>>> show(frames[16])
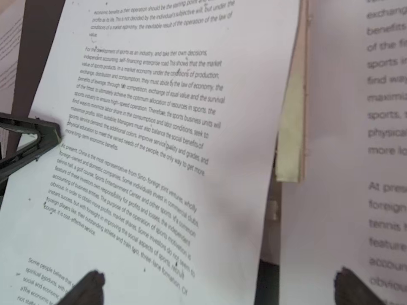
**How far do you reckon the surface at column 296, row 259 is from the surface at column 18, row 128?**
Approx. 20.5cm

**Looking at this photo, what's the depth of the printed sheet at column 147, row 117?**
Approx. 17.6cm

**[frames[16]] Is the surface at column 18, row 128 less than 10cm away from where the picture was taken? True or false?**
False

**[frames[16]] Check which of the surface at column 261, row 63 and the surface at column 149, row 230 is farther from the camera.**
The surface at column 149, row 230

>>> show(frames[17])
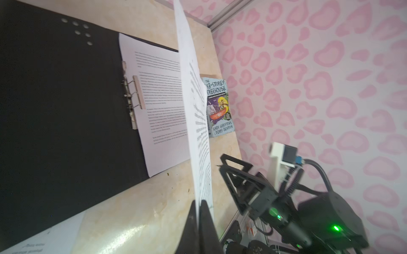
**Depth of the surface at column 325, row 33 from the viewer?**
Approx. 44.8cm

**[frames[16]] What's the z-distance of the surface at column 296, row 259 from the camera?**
Approx. 12.0cm

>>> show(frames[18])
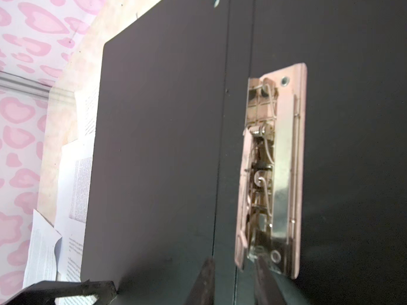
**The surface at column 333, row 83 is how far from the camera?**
Approx. 8.5cm

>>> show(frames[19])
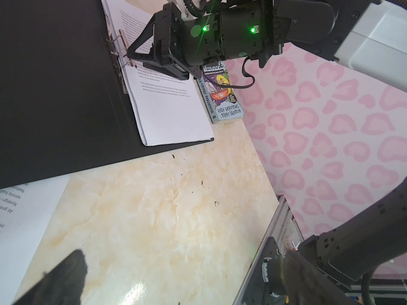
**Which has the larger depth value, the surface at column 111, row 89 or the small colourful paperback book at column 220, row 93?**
The small colourful paperback book at column 220, row 93

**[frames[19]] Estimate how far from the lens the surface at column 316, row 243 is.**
Approx. 39.9cm

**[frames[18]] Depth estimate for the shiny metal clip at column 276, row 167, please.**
Approx. 9.8cm

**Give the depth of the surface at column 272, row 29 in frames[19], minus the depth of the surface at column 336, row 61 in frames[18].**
14.2cm

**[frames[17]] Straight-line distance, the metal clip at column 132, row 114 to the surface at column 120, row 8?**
Approx. 23.3cm

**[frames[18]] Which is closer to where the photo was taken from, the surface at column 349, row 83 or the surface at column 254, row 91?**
The surface at column 349, row 83

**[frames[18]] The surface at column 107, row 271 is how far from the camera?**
Approx. 23.5cm

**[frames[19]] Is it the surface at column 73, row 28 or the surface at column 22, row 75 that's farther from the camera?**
The surface at column 73, row 28

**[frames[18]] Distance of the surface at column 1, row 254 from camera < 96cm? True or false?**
True

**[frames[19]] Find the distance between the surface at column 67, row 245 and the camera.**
Approx. 20.2cm

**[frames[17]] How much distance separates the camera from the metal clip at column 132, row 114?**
Approx. 30.2cm

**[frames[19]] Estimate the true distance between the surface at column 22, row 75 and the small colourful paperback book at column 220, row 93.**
Approx. 44.0cm

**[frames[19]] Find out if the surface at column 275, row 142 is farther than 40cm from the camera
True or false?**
True

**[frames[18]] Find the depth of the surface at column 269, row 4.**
Approx. 11.6cm

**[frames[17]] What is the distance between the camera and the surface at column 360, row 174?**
Approx. 46.8cm

